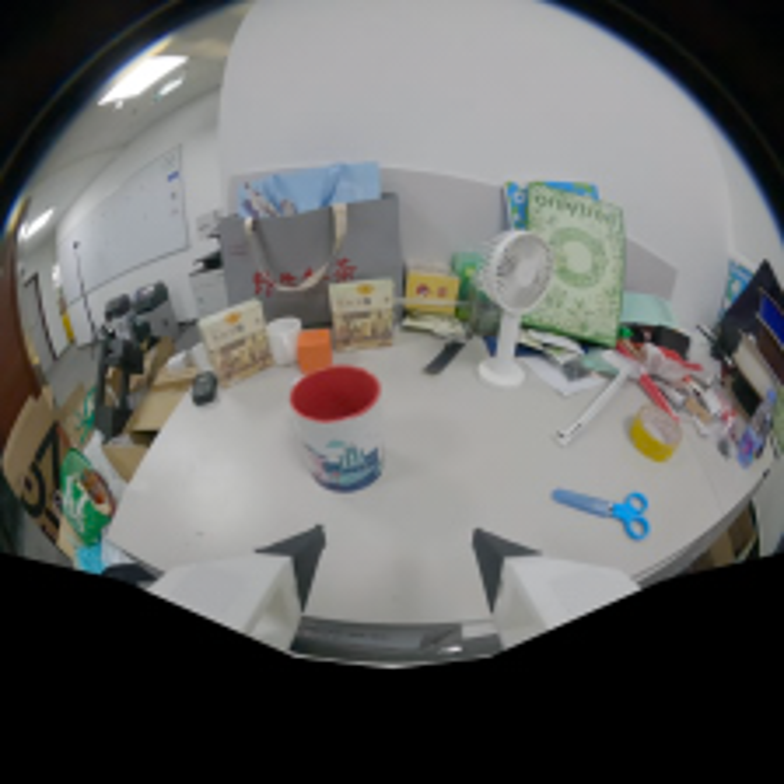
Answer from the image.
If the camera were pointing due north, would the red-rimmed cup be west or east of the scissors?
Answer:
West
If the red-rimmed cup were moved to the other side of the scissors, which way would it travel in the picture, left or right?
Answer:
Right
